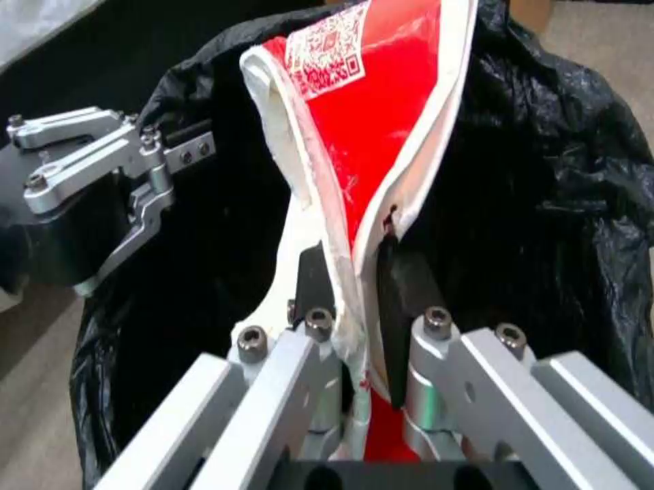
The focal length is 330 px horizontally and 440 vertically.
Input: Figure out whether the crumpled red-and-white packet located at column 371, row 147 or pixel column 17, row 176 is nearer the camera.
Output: crumpled red-and-white packet located at column 371, row 147
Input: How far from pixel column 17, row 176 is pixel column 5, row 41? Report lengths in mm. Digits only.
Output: 365
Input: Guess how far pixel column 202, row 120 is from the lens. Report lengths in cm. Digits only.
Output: 20.6
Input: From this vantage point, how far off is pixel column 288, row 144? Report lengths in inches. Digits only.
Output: 5.2
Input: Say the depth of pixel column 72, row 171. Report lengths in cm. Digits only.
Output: 14.4
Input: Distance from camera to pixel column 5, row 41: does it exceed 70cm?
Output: no
